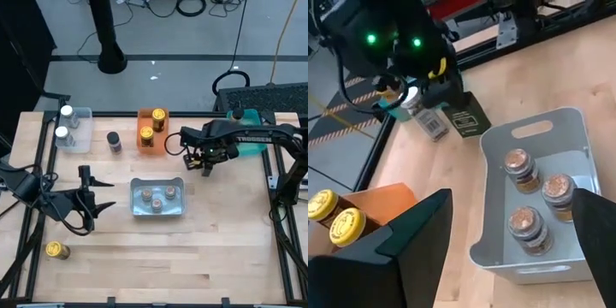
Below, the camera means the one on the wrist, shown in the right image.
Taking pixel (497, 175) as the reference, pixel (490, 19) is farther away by 96 inches.
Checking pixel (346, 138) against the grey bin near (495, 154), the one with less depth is the grey bin near (495, 154).
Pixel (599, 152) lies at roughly 14 inches from the camera.
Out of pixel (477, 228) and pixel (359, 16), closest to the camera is pixel (359, 16).
